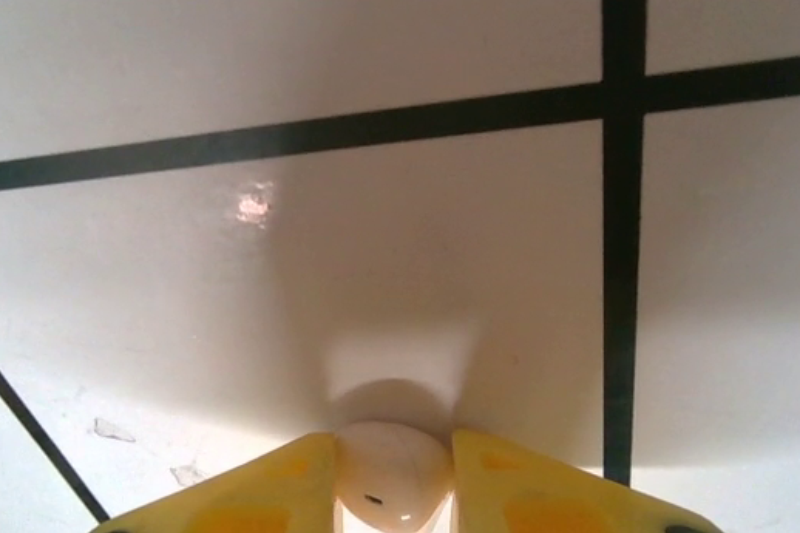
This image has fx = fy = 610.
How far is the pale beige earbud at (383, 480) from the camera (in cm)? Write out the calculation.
Physical size ~ 1.6 cm
Opposite edges: (364, 521), (410, 427)
Size in pixels = sqrt((410 - 364)**2 + (521 - 427)**2) = 105 px
Depth = focal length * physical size / size in pixels = 610 * 1.6 / 105 = 9.3 cm
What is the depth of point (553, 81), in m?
0.060
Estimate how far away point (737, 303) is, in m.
0.072
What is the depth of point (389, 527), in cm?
9.0
